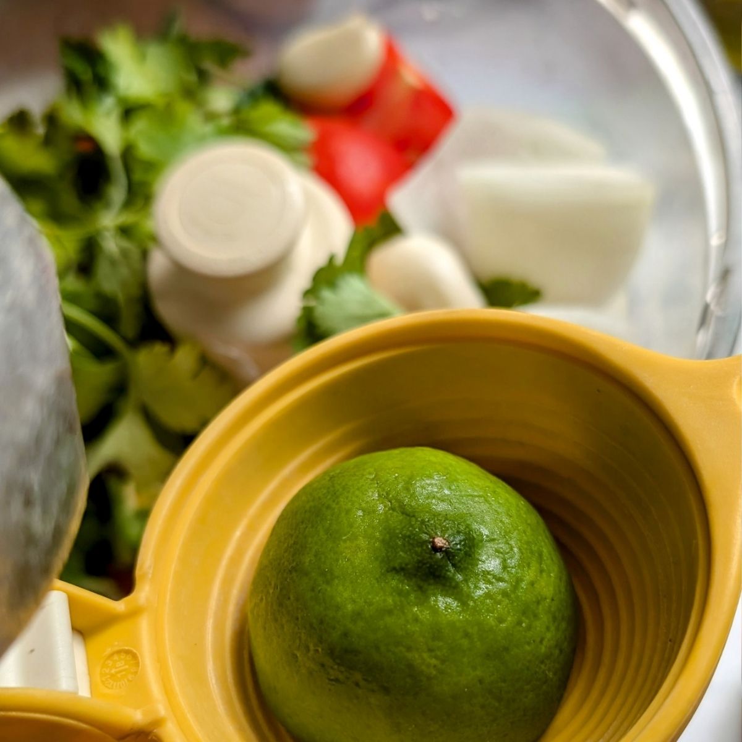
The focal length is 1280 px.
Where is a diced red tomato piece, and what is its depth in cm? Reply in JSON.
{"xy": [401, 107], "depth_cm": 28.0}
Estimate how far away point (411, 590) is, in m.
0.15
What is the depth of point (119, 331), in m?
0.23
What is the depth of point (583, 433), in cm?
16.7
